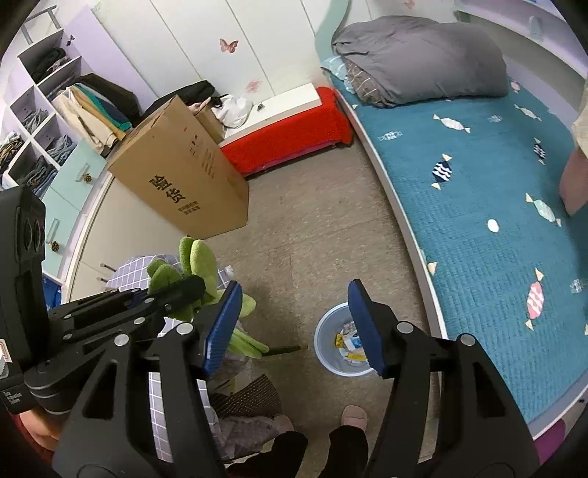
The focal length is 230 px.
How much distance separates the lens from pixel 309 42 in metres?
1.08

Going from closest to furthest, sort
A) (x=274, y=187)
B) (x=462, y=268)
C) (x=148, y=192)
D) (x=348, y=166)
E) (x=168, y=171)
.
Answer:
(x=462, y=268) → (x=168, y=171) → (x=148, y=192) → (x=348, y=166) → (x=274, y=187)

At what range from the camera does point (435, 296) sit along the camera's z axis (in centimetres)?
46.8

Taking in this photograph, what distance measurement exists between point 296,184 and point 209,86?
2.850 ft

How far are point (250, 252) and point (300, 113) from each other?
33.57 inches

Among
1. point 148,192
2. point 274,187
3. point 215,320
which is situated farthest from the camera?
point 274,187

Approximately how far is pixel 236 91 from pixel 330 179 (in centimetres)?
89.9

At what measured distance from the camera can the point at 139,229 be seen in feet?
3.48

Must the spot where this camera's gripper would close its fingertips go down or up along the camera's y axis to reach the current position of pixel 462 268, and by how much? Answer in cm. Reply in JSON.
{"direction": "down", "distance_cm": 6.8}

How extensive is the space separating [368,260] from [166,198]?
3.638 feet

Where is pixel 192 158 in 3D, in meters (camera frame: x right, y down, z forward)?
(-0.502, -0.327, 0.983)

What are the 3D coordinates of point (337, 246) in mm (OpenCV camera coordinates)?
(203, 98, 1095)

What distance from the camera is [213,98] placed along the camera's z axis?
1.21 m

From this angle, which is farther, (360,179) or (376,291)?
(360,179)

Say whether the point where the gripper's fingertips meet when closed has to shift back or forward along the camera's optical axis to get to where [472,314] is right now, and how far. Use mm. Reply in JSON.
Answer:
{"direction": "forward", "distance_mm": 252}

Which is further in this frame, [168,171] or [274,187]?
[274,187]

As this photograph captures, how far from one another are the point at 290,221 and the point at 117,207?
0.99 meters

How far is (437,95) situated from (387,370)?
111.3 cm

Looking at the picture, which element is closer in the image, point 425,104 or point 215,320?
point 215,320

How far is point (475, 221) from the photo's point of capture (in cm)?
48.6

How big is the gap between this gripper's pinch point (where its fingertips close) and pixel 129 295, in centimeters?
12.6

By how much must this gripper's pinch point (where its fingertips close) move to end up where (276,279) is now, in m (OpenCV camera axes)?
(-0.100, 0.231, 0.997)

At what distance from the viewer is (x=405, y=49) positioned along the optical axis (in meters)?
0.66

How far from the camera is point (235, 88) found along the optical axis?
51.16 inches

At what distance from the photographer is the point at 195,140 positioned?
1.03m

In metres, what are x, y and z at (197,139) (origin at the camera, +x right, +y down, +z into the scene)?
(-0.517, -0.454, 1.051)

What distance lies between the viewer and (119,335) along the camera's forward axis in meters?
0.06
